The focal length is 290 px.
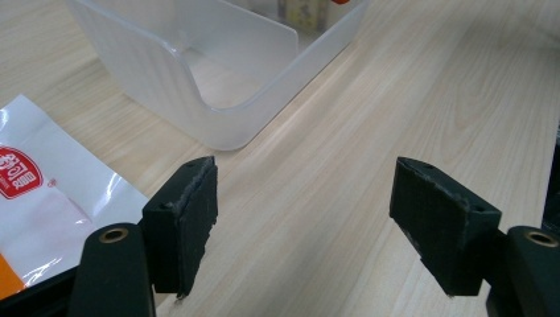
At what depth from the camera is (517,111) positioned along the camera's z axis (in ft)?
0.831

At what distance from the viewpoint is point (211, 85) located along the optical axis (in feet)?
0.828

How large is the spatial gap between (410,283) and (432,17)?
322 millimetres

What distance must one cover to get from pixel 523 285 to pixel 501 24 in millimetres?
408

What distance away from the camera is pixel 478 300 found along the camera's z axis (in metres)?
0.159

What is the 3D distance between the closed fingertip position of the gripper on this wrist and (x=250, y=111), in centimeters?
8.1

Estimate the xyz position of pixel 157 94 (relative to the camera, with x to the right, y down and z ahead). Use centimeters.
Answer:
(-8.2, -4.3, 19.1)

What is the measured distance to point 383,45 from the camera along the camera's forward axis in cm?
30.5

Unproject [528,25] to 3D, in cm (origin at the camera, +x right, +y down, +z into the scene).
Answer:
(29.9, -16.0, 34.3)

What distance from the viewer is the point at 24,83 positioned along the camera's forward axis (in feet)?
0.800

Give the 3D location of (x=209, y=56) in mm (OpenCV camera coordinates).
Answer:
(-67, -98, 272)

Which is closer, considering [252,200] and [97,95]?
[252,200]

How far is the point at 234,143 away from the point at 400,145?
0.128 meters

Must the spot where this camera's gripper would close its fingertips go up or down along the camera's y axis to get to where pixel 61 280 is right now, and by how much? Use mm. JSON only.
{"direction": "down", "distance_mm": 17}

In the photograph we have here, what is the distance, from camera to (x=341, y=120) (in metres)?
0.236

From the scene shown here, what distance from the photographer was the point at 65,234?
0.148 meters

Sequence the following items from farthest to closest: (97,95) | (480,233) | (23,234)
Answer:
(97,95), (23,234), (480,233)

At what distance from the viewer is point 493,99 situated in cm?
26.1

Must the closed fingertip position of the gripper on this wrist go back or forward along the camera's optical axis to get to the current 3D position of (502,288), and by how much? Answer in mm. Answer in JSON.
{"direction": "back", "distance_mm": 51}

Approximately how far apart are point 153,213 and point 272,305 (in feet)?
0.379

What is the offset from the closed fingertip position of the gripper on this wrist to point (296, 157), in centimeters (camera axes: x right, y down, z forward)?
(0.2, -0.8, 9.9)

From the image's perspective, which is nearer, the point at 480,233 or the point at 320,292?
the point at 480,233

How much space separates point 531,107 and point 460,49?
93 millimetres

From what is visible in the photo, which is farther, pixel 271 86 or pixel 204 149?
pixel 204 149

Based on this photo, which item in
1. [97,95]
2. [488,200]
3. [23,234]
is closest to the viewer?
[23,234]

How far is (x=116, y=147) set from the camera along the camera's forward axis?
0.209 m
